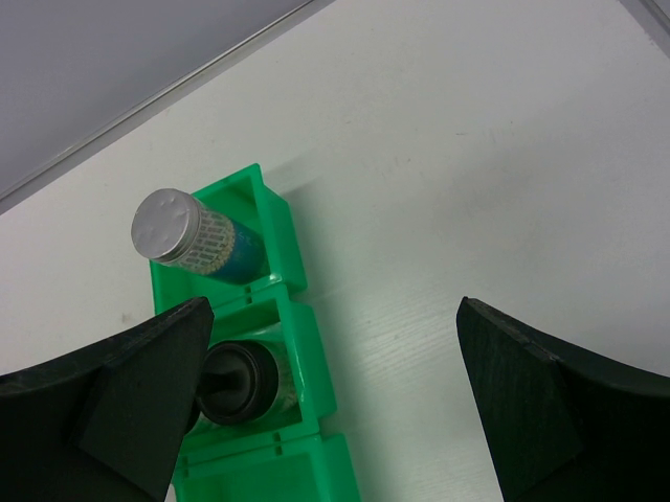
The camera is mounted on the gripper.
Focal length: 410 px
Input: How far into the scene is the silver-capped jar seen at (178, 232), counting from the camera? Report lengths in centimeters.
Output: The distance between the camera and the silver-capped jar seen at (178, 232) comes out to 30.5 centimeters.
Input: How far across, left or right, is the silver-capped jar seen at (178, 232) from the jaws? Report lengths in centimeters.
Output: The side-to-side move that centers the gripper on the silver-capped jar seen at (178, 232) is 11.4 centimeters left.
